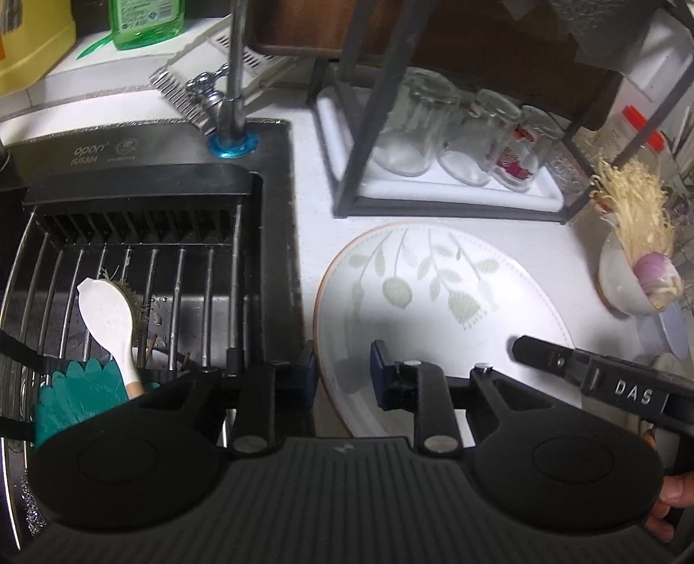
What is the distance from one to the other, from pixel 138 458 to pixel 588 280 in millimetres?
401

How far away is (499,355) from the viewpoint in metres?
0.197

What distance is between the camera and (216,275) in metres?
0.274

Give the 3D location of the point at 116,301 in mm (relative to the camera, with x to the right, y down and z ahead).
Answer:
(-175, 22, 203)

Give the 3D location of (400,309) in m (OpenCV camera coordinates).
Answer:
(0.033, 0.022, 0.196)

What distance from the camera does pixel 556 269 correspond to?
0.282m

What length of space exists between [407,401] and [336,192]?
6.45 inches

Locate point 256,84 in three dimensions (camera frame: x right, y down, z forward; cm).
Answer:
(-8.1, -17.1, 25.4)

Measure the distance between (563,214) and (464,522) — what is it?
0.381 m

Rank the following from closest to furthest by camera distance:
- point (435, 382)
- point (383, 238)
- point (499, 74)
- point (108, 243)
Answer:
point (435, 382)
point (383, 238)
point (499, 74)
point (108, 243)

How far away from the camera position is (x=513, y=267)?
206 mm

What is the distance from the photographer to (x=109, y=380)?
203mm

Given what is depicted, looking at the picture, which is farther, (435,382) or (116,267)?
(116,267)

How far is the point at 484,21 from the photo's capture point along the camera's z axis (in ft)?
0.587

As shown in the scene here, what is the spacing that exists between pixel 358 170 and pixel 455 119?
0.133 metres

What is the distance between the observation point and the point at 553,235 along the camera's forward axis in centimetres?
30.7

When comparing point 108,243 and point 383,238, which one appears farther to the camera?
point 108,243

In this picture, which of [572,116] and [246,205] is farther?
[572,116]

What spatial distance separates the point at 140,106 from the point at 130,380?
0.857 ft

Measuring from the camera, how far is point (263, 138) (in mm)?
265

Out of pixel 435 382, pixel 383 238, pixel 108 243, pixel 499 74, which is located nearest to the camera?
pixel 435 382

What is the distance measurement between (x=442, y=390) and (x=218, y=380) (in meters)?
0.066

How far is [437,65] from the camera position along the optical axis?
0.723 ft
